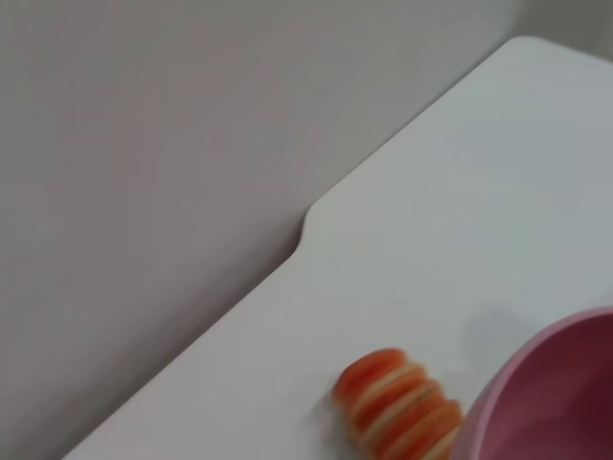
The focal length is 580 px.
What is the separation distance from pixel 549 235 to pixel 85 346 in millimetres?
339

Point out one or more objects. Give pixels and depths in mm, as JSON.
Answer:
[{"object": "striped orange-and-cream toy", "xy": [397, 407], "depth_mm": 315}]

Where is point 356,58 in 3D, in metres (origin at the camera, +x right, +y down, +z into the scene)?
(0.042, -0.128, 0.433)

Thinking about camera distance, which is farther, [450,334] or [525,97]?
[525,97]

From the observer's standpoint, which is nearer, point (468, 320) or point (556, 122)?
point (468, 320)

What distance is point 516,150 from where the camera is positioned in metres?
0.522

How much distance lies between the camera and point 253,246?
0.443 metres

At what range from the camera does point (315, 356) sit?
0.380 m

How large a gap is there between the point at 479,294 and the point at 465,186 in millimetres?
115

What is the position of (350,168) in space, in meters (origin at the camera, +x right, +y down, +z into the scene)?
(0.044, -0.056, 0.507)

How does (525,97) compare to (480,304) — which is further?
(525,97)

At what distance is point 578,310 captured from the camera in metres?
0.400

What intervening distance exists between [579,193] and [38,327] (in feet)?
1.353

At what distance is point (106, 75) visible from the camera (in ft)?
0.887

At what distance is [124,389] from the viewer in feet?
1.307

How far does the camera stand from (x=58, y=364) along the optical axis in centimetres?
33.8

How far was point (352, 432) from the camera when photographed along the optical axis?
32.8 centimetres

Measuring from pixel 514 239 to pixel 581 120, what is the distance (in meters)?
0.181
